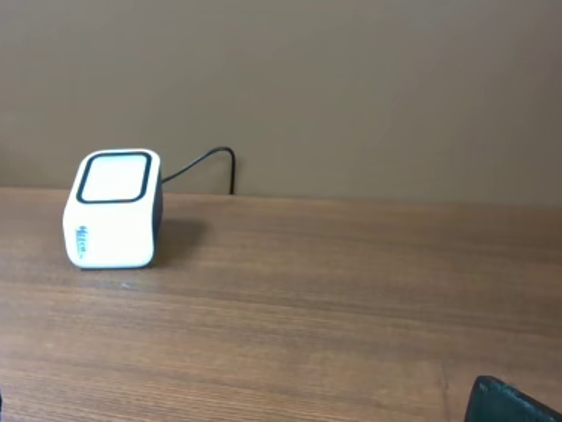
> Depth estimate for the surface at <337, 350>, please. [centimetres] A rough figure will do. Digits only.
38
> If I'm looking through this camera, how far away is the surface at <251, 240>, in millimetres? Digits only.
536
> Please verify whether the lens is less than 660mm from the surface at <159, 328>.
Yes
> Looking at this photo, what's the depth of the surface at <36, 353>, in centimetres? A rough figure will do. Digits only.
36
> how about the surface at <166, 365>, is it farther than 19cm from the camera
Yes
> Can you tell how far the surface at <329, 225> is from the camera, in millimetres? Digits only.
571
